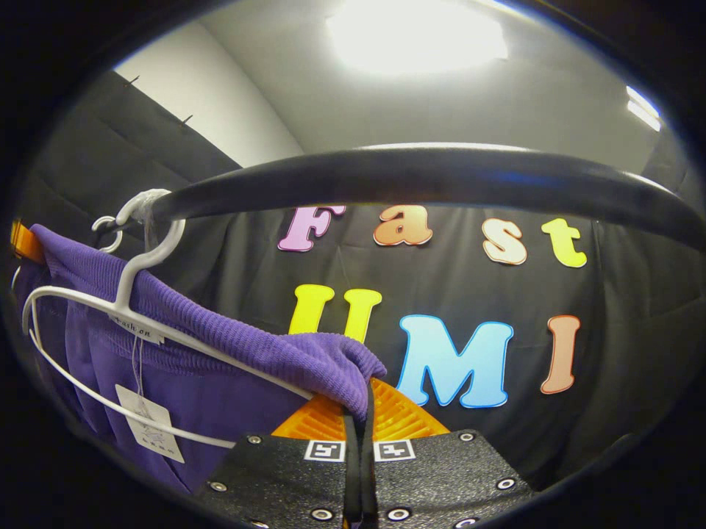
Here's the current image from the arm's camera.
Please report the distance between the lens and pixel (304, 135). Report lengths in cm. Around 211.1 centimeters.
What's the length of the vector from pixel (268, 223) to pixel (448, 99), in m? About 1.811 meters apart.
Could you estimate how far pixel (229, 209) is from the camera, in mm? Looks like 82 millimeters.
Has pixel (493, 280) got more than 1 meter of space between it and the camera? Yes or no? No
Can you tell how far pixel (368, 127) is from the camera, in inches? Roughly 74.2 inches.
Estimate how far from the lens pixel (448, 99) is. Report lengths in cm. 138.0 centimeters, roughly.
